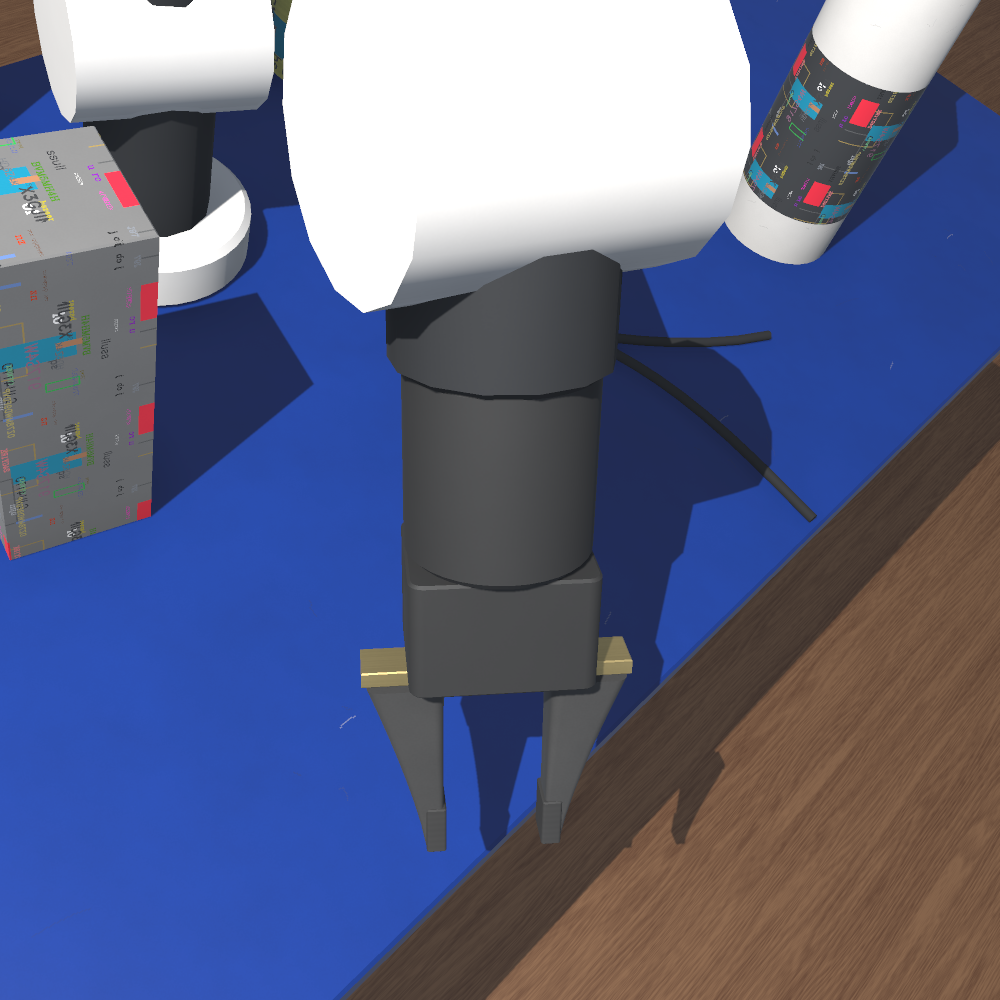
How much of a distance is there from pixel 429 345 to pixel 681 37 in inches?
4.23

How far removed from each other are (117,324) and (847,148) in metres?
0.537

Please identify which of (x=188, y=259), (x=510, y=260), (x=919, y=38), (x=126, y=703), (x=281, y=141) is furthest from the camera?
(x=281, y=141)

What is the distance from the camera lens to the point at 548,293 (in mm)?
328

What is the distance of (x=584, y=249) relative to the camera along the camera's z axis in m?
0.327

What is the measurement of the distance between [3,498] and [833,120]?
1.910 feet

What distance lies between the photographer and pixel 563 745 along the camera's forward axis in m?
0.428

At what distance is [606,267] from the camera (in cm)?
33.8

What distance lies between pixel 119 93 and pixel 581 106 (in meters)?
0.384

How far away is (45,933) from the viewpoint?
1.628 feet

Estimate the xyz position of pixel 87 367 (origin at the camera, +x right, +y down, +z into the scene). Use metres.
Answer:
(-0.179, -0.057, 0.511)

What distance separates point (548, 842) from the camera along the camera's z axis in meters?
0.449

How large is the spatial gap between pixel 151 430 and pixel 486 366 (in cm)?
28.6

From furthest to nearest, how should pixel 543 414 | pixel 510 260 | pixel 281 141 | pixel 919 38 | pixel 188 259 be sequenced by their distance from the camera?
pixel 281 141
pixel 919 38
pixel 188 259
pixel 543 414
pixel 510 260

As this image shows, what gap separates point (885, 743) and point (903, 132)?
3.326 ft

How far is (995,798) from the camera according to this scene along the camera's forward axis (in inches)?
69.03

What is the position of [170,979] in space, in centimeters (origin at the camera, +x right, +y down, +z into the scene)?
(-13.9, 20.3, 49.8)

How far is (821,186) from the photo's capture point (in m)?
0.839

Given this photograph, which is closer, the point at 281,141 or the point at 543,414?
the point at 543,414

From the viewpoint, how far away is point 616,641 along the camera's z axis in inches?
16.85

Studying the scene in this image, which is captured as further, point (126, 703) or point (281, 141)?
point (281, 141)

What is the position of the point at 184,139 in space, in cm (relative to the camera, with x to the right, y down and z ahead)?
(-17.5, -20.0, 65.3)
